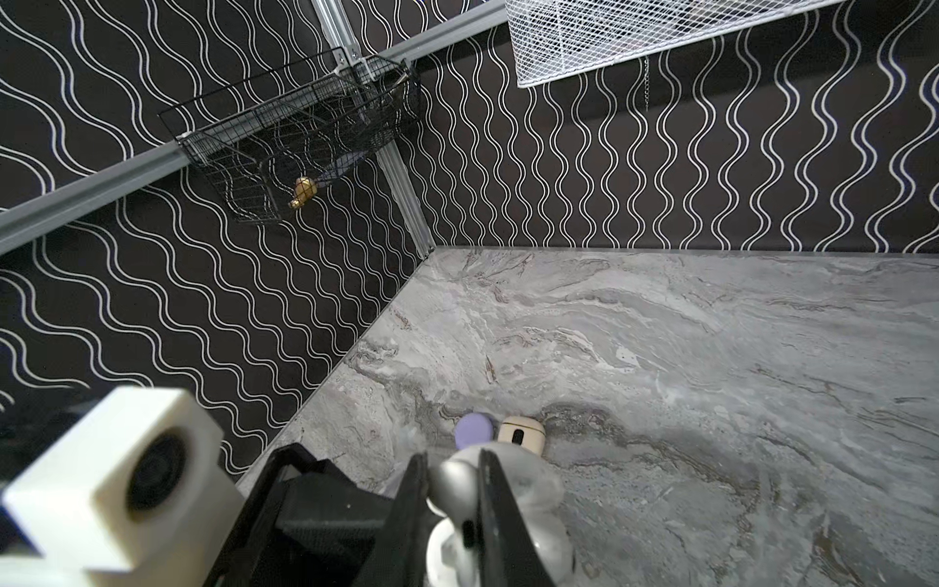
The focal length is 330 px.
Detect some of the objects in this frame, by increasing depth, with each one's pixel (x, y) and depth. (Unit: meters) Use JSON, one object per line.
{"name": "white wire basket", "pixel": [551, 39], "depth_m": 0.387}
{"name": "purple round object", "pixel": [473, 428], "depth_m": 0.409}
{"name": "small gold figurine", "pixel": [305, 189], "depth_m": 0.457}
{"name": "black wire basket", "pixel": [267, 142], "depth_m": 0.552}

